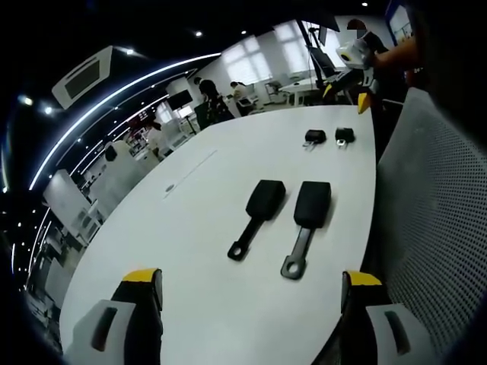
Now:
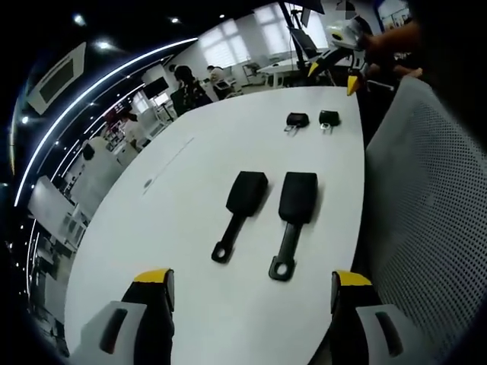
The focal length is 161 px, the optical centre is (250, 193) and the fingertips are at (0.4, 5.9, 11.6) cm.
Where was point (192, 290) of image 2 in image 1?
[204, 285]
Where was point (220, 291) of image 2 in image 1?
[232, 287]
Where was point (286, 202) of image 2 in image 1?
[301, 208]
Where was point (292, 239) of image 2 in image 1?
[305, 242]
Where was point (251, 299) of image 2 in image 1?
[262, 296]
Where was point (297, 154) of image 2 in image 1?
[314, 167]
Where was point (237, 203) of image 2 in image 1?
[256, 207]
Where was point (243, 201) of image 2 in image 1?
[261, 206]
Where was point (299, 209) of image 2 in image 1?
[313, 214]
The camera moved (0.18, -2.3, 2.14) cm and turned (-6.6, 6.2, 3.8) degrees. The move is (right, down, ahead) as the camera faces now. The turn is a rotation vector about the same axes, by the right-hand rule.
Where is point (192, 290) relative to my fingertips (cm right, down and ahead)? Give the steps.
In image 1: (204, 285)
Lens distortion: too large to triangulate
Depth ≈ 20.5 cm
Right of the camera ≈ -9.0 cm
Down from the camera ≈ 15.0 cm
Offset = (right, down, depth) − fingertips = (-9.0, 15.0, 20.5) − (0.4, 5.9, 11.6) = (-9.4, 9.1, 8.9) cm
Between the fingers? no
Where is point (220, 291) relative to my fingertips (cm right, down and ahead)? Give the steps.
In image 1: (232, 287)
Lens distortion: too large to triangulate
Depth ≈ 19.3 cm
Right of the camera ≈ -4.2 cm
Down from the camera ≈ 13.8 cm
Offset = (right, down, depth) − fingertips = (-4.2, 13.8, 19.3) − (0.4, 5.9, 11.6) = (-4.6, 7.9, 7.7) cm
Between the fingers? no
